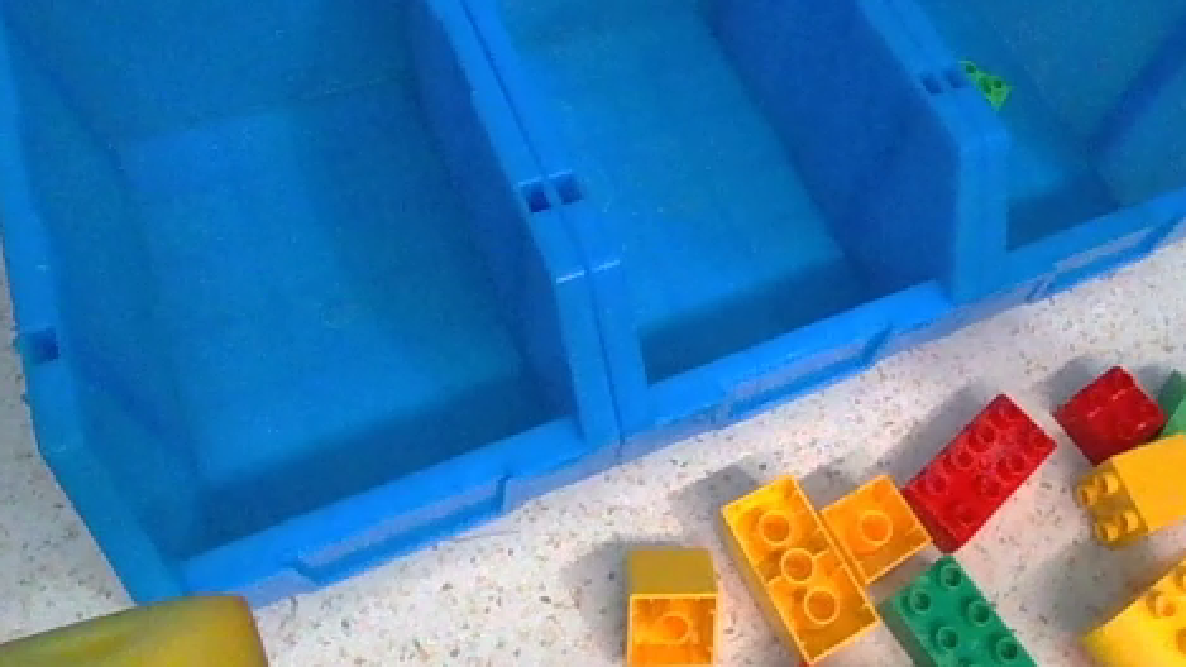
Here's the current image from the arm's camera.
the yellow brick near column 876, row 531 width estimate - 0.031 meters.
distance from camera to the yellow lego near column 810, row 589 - 0.356 meters.
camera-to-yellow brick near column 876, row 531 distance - 0.379 meters.
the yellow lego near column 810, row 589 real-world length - 0.063 meters.
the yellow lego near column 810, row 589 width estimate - 0.035 meters.
